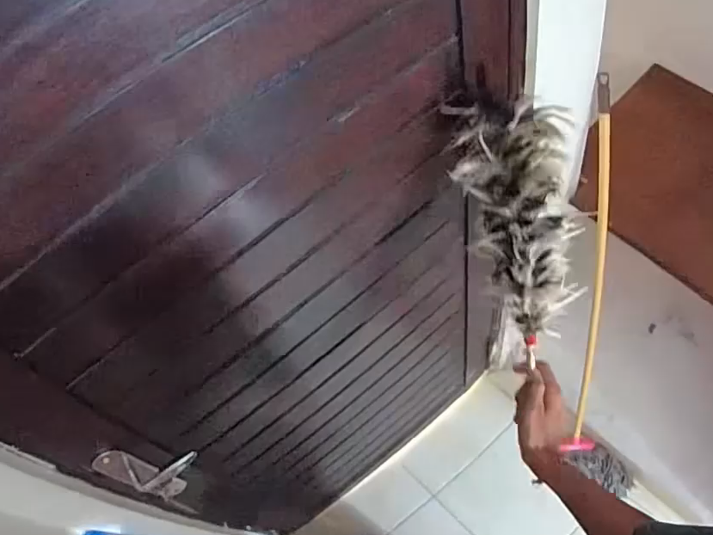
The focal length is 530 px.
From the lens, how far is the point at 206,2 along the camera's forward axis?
1.223 feet

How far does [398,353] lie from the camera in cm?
107.7

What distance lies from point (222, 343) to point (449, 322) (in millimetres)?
604

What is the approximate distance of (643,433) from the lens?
1426 millimetres

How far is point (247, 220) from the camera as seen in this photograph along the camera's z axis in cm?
56.6

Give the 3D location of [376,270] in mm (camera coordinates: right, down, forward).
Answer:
(30, 5, 811)

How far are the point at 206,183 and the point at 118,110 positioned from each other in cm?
13.5

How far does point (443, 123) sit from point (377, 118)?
121 mm

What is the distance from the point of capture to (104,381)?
0.580 meters

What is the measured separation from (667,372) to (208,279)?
148.9 cm

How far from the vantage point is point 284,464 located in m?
1.087

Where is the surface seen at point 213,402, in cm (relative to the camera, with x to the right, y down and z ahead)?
(-21.0, 20.6, 75.6)

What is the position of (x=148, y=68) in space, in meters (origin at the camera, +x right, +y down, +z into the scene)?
(-0.167, -0.153, 0.375)

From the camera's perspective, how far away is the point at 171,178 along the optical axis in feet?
1.551

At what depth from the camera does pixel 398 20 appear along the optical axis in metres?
0.525

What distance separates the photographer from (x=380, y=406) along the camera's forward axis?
1.217 meters
